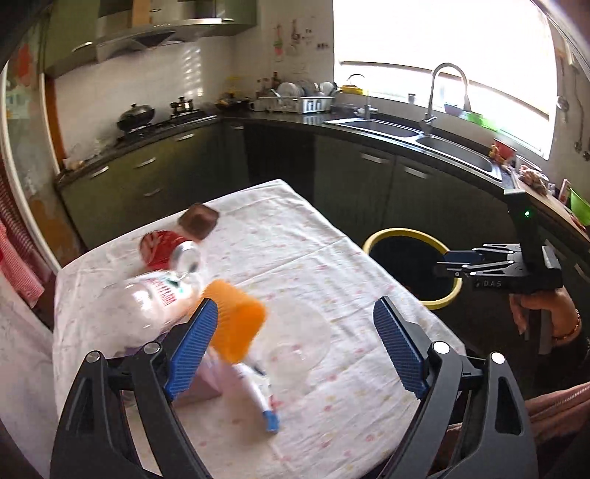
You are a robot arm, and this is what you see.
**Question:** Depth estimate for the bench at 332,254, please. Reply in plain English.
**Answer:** 38.0 cm from the camera.

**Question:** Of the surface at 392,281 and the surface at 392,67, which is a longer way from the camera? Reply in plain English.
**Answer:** The surface at 392,67 is further away.

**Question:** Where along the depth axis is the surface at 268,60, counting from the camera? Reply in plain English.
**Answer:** 140.8 cm or so.

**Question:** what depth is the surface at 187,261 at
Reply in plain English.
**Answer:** That's 32.2 cm.

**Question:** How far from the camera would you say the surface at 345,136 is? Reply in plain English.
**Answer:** 83.4 cm, roughly.

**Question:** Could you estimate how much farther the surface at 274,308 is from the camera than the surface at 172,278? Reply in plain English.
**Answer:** Something like 7.6 cm.

